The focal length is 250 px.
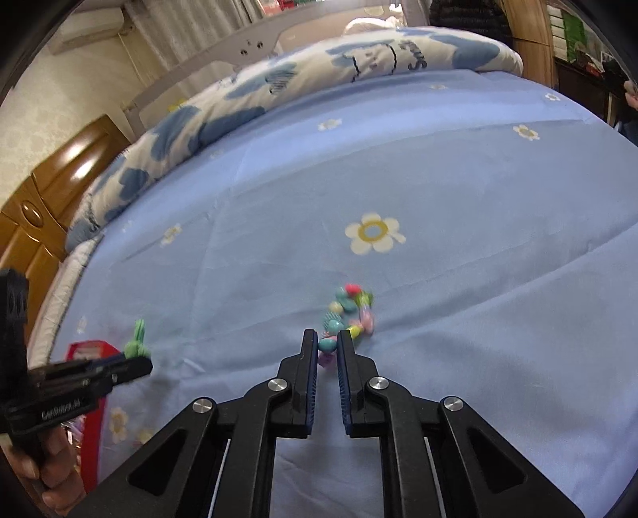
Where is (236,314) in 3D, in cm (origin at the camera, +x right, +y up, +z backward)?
(-7.4, -3.5, -19.7)

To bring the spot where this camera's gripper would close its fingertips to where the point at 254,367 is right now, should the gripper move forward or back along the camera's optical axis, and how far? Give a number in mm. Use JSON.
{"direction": "forward", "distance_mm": 33}

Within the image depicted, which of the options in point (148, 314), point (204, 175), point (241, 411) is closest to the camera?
point (241, 411)

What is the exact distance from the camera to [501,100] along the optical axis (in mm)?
309

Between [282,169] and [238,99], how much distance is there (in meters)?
0.442

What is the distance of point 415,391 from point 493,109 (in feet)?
1.560

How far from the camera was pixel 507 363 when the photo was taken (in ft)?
0.346

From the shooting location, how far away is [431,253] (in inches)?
6.73

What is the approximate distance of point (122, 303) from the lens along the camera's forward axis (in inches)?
11.48

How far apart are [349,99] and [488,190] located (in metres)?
0.452

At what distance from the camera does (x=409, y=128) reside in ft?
0.994

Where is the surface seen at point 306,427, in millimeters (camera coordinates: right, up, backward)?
(-6, -46, -63)

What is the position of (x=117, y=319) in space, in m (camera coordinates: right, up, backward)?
(-0.317, -0.070, -0.272)

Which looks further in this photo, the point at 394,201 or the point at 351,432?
the point at 394,201

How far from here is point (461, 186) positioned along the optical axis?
202 mm

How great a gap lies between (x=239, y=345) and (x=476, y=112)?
1.566 feet

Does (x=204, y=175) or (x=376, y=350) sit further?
(x=204, y=175)

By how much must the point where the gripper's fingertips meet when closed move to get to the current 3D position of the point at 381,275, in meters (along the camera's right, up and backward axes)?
(0.040, 0.035, -0.045)

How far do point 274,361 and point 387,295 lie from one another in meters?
0.090

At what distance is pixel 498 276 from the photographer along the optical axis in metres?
0.140

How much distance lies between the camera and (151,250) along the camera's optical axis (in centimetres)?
34.7

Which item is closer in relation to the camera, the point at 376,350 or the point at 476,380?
the point at 476,380

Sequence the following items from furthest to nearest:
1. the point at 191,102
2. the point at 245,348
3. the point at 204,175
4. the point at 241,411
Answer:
the point at 191,102 → the point at 204,175 → the point at 245,348 → the point at 241,411

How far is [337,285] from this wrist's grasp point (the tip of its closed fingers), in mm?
60

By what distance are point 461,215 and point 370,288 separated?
0.103 meters

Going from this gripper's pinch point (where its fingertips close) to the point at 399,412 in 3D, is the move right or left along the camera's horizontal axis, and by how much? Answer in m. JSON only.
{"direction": "right", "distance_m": 0.021}

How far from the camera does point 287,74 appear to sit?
51.9cm
